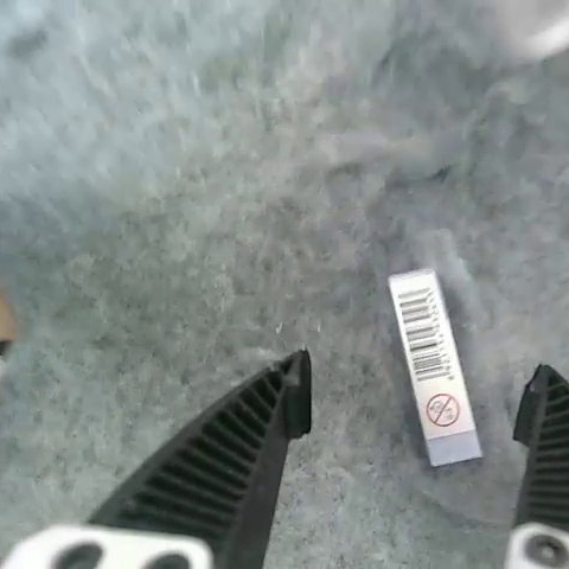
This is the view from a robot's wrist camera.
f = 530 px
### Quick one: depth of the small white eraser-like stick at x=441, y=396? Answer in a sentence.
Seen from the camera, the small white eraser-like stick at x=441, y=396 lies at a depth of 16.9 cm.

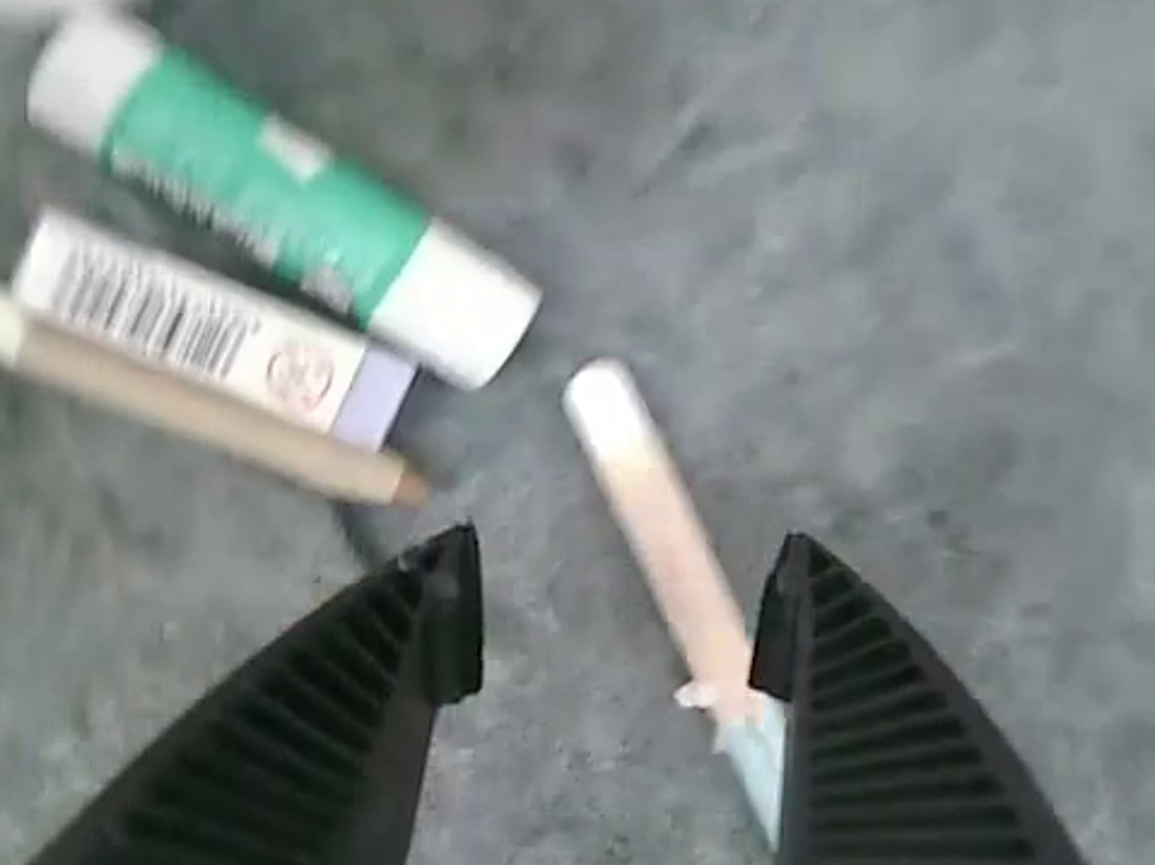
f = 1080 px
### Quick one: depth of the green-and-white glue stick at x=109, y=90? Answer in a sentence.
Seen from the camera, the green-and-white glue stick at x=109, y=90 lies at a depth of 16.2 cm.

